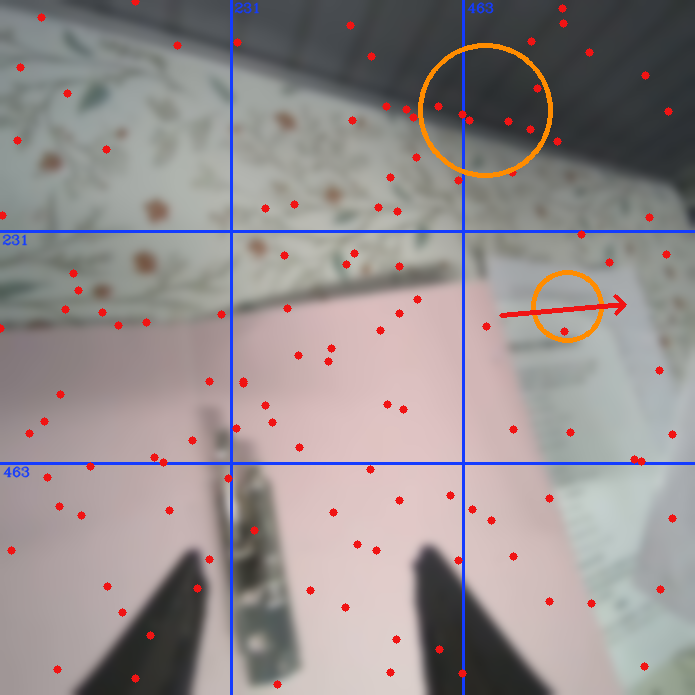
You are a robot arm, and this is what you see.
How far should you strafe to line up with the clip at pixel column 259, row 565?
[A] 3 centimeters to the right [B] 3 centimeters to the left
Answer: [B]
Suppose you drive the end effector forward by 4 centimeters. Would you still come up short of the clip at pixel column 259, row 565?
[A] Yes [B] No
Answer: [A]
